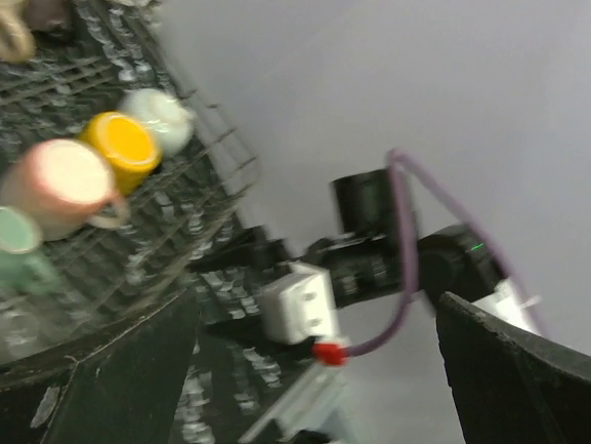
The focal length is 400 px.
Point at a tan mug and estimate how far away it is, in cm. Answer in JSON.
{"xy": [18, 50], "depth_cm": 44.8}
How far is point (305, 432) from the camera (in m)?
0.531
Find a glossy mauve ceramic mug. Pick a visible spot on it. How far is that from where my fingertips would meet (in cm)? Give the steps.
Where the fingertips would meet: pixel (315, 300), depth ≈ 14.9 cm
Glossy mauve ceramic mug: pixel (59, 184), depth ≈ 39.4 cm
Forward = object depth − fingertip depth = 39.4 − 14.9 = 24.5 cm
Right of the fingertips ≈ -25.6 cm
Down from the fingertips ≈ -8.3 cm
Total distance = √(forward² + right² + down²) = √(24.5² + (-25.6)² + (-8.3)²) = 36.4 cm
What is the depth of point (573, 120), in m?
0.487
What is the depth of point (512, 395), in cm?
8.9
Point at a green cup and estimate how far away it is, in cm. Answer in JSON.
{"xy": [26, 269], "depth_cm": 38.2}
